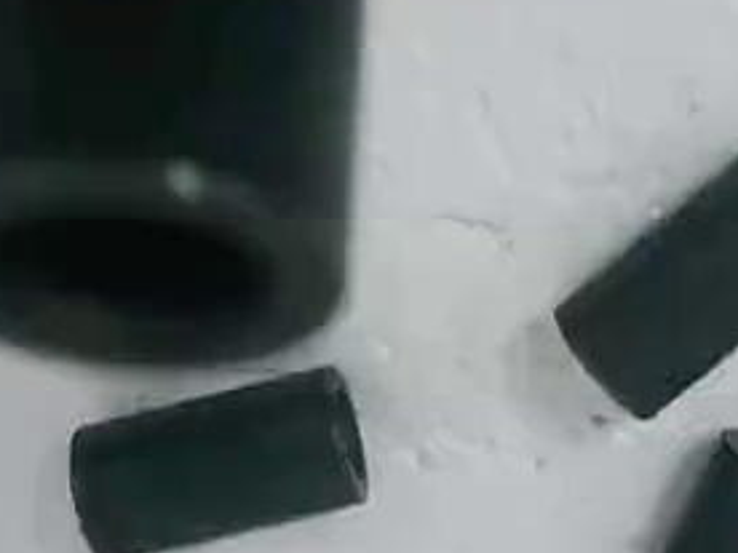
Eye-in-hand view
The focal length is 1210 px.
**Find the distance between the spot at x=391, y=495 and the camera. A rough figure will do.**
11 in.

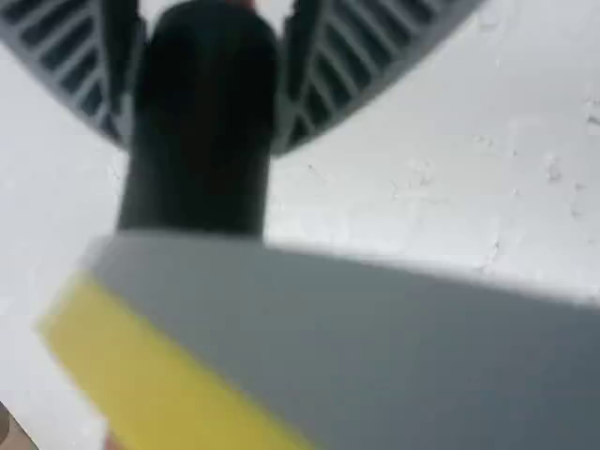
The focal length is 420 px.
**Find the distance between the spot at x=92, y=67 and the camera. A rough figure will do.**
4 in.

